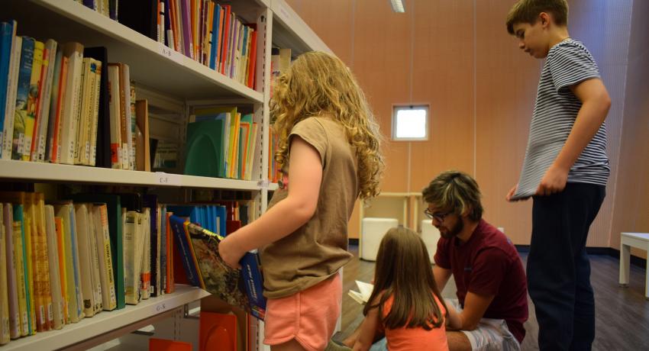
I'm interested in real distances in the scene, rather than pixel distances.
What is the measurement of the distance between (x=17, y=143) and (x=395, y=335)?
3.85 ft

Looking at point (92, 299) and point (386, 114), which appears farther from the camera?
point (386, 114)

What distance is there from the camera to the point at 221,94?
1724 mm

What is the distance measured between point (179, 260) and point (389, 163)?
5.45 m

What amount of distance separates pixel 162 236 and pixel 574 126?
1.20 meters

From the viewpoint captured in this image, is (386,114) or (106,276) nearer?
(106,276)

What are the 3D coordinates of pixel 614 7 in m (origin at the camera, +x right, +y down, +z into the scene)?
(4.01, -2.33, 5.89)

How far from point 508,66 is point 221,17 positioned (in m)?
5.69

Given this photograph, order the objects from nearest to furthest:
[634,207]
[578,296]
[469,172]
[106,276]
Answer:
1. [106,276]
2. [578,296]
3. [634,207]
4. [469,172]

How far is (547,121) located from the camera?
1.30 m

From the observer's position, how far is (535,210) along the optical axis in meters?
1.25

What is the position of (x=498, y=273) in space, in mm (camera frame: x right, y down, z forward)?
(608, 342, 1484)

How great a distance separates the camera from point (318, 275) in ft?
3.21

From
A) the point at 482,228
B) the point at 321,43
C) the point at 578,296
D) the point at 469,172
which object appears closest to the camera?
the point at 578,296

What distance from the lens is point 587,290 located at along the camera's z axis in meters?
1.28

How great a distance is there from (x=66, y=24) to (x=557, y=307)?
4.86ft

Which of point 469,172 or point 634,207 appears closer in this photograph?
point 634,207

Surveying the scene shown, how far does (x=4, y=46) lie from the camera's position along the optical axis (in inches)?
32.4

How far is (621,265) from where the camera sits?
381 centimetres

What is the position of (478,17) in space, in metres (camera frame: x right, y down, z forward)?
(2.28, -2.34, 6.32)

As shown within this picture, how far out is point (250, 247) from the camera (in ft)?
3.11

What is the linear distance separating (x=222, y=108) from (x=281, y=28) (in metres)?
0.57

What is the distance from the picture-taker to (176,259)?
1.31m
